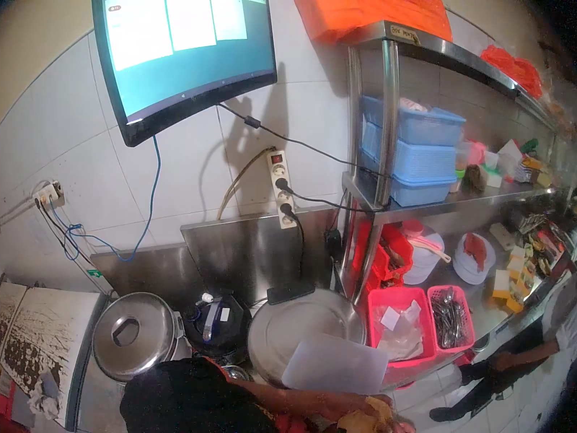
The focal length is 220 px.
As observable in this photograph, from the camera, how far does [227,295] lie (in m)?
0.88

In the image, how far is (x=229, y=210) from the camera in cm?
79.5

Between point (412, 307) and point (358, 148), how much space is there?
2.119 ft

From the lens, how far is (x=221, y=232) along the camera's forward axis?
107.3 centimetres

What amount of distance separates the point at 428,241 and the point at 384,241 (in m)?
0.21

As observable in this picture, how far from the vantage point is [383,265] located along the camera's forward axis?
711 mm

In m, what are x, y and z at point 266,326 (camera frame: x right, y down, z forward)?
(-0.062, 0.340, 0.625)

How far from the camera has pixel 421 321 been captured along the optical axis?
0.66 m

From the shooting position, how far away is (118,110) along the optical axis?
161 mm

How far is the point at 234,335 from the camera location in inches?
30.05

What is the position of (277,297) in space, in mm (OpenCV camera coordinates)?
(-34, 282, 736)

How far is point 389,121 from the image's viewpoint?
42.5 cm

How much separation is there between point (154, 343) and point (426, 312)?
1046 mm

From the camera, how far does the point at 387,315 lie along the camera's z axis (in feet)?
2.40

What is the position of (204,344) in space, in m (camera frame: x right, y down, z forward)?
(-0.319, 0.505, 0.719)

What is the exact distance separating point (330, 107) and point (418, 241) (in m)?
0.63
